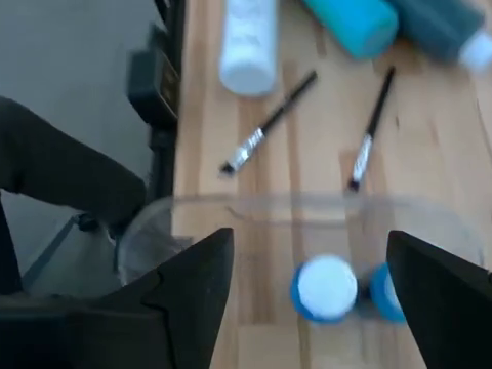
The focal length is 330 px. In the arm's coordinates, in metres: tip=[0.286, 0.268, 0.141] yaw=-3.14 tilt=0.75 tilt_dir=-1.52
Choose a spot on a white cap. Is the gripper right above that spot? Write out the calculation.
White cap: pixel (326, 278)
Where the gripper would land: (307, 266)
Gap right in the picture ≈ 0.009 m
Gap up in the picture ≈ -0.006 m
Picture right, in the arm's axes = (cos(yaw), sin(yaw)) = (cos(-3.14), sin(-3.14)) = (-1.000, -0.002)
Picture up, in the arm's axes = (-sin(yaw), cos(yaw)) = (0.002, -1.000)
Move = gap right × picture right + gap up × picture up = 0.009 × (-1.000, -0.002) + (-0.006) × (0.002, -1.000) = (-0.009, 0.006) m
New position = tip + move = (0.286, 0.268) + (-0.009, 0.006) = (0.277, 0.274) m
Distance to move = √((-0.009)² + 0.006²) = 0.011 m
Lined up (within 0.02 m)? 0.011 < 0.02, so yes
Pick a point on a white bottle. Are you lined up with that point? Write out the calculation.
White bottle: pixel (249, 51)
Where the gripper would land: (307, 266)
Gap right in the picture ≈ -0.041 m
Gap up in the picture ≈ 0.179 m
Picture right, in the arm's axes = (cos(yaw), sin(yaw)) = (cos(-3.14), sin(-3.14)) = (-1.000, -0.002)
Picture up, in the arm's axes = (-sin(yaw), cos(yaw)) = (0.002, -1.000)
Move = gap right × picture right + gap up × picture up = -0.041 × (-1.000, -0.002) + 0.179 × (0.002, -1.000) = (0.041, -0.179) m
New position = tip + move = (0.286, 0.268) + (0.041, -0.179) = (0.327, 0.089) m
Distance to move = √(0.041² + (-0.179)²) = 0.184 m
Lined up (within 0.02 m)? 0.184 ≥ 0.02, so no
